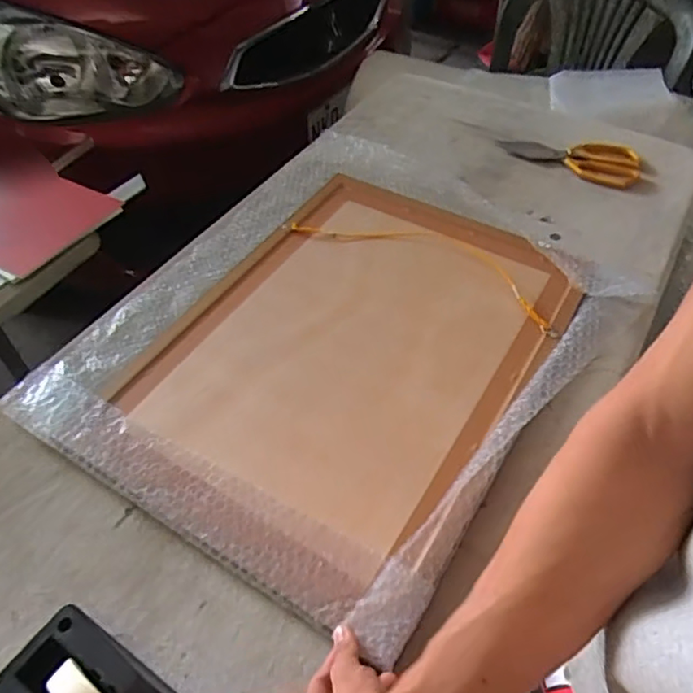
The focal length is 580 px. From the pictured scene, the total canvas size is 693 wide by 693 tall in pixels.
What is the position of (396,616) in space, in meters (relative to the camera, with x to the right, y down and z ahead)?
(0.042, 0.228, 0.487)

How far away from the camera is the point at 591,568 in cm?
30.8

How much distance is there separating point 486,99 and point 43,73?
35.95 inches

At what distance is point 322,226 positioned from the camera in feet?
2.734

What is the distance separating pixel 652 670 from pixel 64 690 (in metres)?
0.347

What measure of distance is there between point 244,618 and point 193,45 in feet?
4.378

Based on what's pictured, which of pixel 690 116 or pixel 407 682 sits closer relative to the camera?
pixel 407 682

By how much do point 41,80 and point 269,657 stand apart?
4.039ft

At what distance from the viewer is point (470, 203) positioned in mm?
861

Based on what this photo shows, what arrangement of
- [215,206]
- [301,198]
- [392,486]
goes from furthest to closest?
1. [215,206]
2. [301,198]
3. [392,486]

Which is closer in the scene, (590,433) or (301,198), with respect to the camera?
(590,433)

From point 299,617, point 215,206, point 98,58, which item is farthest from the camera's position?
point 215,206

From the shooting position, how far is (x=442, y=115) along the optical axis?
3.519 ft

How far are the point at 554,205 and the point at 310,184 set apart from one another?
1.263 ft

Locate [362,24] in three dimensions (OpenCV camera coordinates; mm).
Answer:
(45, -922, 1653)

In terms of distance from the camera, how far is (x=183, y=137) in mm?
1284

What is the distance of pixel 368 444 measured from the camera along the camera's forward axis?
61.4 centimetres

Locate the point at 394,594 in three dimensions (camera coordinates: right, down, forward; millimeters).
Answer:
(42, 217, 503)

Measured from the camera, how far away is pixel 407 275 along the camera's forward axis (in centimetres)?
77.1

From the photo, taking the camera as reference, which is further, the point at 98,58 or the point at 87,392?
the point at 98,58

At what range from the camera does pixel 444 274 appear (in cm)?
76.8

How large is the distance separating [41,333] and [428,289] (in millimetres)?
1258

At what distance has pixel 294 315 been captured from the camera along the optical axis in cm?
72.7
